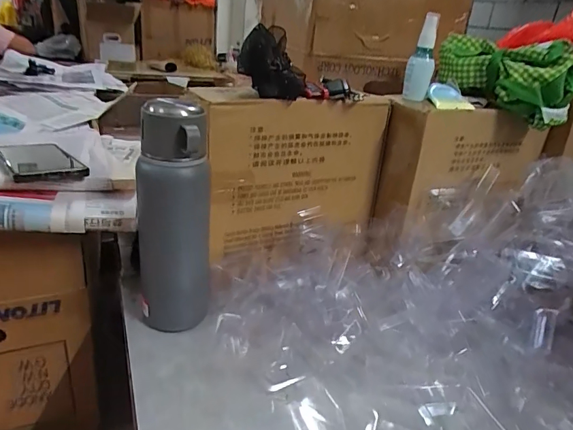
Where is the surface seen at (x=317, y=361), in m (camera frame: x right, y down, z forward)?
(0.037, 0.175, 0.507)

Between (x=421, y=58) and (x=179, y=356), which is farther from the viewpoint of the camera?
(x=421, y=58)

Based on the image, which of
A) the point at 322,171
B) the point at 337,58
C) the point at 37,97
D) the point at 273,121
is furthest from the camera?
the point at 37,97

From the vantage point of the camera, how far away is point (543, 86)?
0.598m

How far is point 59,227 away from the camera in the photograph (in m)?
0.503

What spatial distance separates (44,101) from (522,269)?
115.0cm

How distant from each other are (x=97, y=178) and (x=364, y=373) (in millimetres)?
406

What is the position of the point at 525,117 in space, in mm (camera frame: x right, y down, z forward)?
(366, -150, 652)

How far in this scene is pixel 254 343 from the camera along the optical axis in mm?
523

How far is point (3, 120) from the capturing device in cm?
84.3

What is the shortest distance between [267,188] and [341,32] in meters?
0.391

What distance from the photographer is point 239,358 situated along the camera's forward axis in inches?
19.81

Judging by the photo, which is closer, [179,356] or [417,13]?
[179,356]

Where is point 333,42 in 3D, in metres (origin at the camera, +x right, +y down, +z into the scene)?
(0.093, -0.337, 0.832)

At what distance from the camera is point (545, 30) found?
0.714 m

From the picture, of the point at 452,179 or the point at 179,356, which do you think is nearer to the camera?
the point at 179,356

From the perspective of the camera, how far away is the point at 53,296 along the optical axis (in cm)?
61.4

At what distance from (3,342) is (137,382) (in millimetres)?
288

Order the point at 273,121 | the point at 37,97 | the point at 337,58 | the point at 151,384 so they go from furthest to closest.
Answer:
the point at 37,97 > the point at 337,58 > the point at 273,121 > the point at 151,384

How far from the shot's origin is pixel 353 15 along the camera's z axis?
776 millimetres

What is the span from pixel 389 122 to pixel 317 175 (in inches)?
5.53

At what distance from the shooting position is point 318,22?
748 mm

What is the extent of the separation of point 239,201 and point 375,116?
23.7 cm
